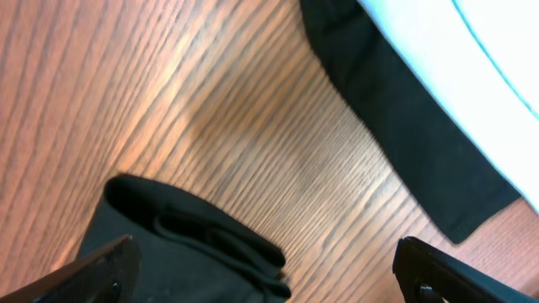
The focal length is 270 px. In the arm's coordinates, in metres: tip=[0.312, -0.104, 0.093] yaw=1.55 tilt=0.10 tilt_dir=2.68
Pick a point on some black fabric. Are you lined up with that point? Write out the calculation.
Black fabric: pixel (461, 190)
Where the gripper would land: (261, 153)
Error right in the picture ≈ 0.147 m
Error up in the picture ≈ -0.028 m
Picture right, in the arm's axes = (cos(yaw), sin(yaw)) = (cos(1.55), sin(1.55)) = (0.021, 1.000)
Picture up, in the arm's axes = (-sin(yaw), cos(yaw)) = (-1.000, 0.021)
Move = error right × picture right + error up × picture up = 0.147 × (0.021, 1.000) + (-0.028) × (-1.000, 0.021) = (0.031, 0.146) m
New position = tip + move = (0.312, -0.104) + (0.031, 0.146) = (0.343, 0.042) m
Distance to move = √(0.031² + 0.146²) = 0.149 m
Lined up (within 0.02 m)? 0.149 ≥ 0.02, so no
